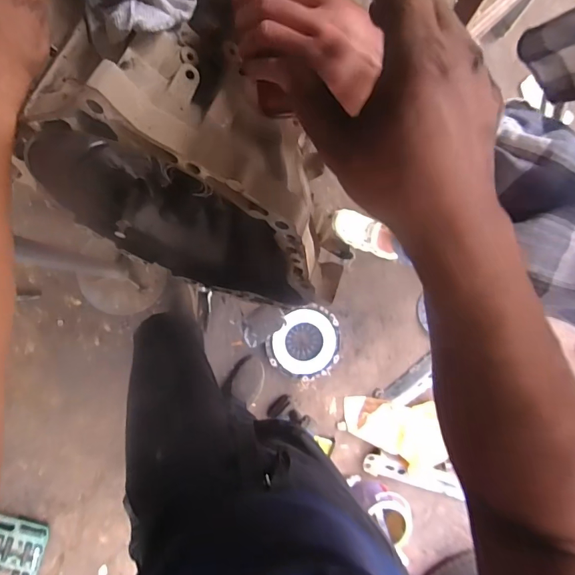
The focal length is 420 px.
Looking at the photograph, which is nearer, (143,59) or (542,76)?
(143,59)

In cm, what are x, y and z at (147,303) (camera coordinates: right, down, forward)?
(-46.7, 5.3, 134.6)

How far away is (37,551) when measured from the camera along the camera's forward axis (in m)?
1.273

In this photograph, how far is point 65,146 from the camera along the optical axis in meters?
0.441

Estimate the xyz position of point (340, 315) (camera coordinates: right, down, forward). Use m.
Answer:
(0.174, 0.095, 1.462)

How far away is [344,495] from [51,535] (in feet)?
3.811

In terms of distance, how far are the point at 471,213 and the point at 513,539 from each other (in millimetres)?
234

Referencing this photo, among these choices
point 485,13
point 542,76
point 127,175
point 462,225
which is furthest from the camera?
point 485,13

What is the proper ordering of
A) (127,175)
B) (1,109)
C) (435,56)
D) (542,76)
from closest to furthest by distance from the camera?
(435,56), (1,109), (127,175), (542,76)

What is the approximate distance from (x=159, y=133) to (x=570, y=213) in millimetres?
317

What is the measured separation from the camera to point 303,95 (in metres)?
0.253

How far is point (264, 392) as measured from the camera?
1410 millimetres

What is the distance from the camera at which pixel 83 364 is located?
1.318 m

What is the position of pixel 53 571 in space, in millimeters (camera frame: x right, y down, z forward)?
(-757, 915, 1293)

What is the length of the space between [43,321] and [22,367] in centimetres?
15.7

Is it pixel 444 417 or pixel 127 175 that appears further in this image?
pixel 127 175

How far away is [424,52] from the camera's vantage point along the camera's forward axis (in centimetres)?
21.3

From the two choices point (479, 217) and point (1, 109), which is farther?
point (1, 109)

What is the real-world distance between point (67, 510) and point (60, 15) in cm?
147.4

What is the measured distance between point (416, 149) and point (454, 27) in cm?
6.6

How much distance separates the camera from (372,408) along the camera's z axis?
1485 mm

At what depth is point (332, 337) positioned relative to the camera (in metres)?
1.421

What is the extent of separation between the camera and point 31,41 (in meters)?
0.310
